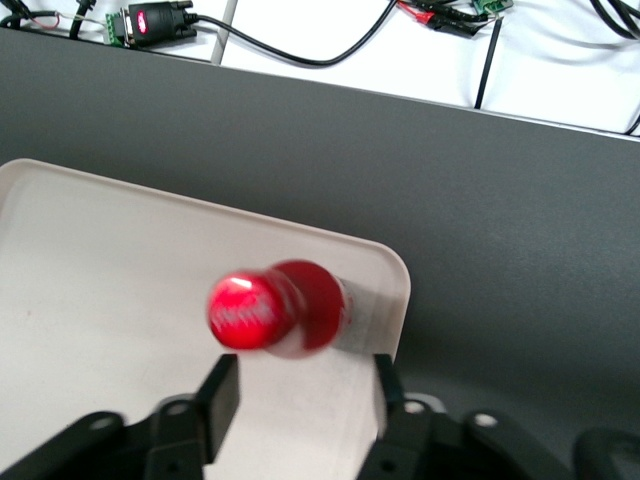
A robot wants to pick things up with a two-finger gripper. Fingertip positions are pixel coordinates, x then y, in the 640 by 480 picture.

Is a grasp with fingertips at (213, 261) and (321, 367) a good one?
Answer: Yes

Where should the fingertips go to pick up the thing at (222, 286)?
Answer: [[280, 244], [299, 380]]

